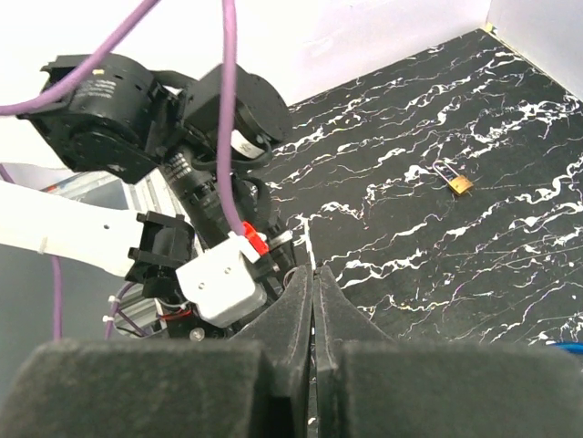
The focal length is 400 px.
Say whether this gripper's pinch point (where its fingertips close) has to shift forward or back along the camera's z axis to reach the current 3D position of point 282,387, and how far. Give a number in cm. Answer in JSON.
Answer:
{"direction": "back", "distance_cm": 10.3}

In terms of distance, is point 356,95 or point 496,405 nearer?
point 496,405

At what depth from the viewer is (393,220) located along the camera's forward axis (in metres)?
0.59

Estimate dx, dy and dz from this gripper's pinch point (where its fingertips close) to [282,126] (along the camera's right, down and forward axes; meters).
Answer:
(-0.015, -0.090, 0.152)

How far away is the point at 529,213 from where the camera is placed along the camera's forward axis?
56.3 centimetres

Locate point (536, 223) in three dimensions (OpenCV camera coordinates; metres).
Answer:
(0.359, 0.006, 0.553)

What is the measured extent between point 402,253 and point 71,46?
1.823 ft

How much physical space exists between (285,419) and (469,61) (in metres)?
0.87

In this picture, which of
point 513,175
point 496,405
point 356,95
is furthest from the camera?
point 356,95

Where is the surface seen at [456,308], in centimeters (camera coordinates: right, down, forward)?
(21.8, 11.8, 50.4)

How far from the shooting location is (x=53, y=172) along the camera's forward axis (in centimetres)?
72.2

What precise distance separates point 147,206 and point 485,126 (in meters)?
0.60

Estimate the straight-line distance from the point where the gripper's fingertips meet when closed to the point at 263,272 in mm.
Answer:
114

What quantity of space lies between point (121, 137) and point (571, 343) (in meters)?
0.53

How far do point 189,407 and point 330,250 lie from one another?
0.55m

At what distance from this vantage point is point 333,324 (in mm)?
89

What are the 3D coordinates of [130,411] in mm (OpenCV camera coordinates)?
(-13, 15, 32)

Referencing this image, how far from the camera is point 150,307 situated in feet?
1.88

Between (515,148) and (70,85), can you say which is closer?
(70,85)

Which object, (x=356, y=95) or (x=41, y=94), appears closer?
(x=41, y=94)

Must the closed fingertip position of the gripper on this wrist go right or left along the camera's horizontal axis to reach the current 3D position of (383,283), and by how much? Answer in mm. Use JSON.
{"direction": "right", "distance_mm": 119}

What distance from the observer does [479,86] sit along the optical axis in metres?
0.72

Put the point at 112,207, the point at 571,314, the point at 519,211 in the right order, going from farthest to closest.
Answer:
1. the point at 112,207
2. the point at 519,211
3. the point at 571,314

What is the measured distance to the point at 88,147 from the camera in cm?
28.1

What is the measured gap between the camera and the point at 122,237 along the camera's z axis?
1.445 ft

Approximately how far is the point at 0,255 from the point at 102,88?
543mm

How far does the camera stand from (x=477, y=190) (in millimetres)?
599
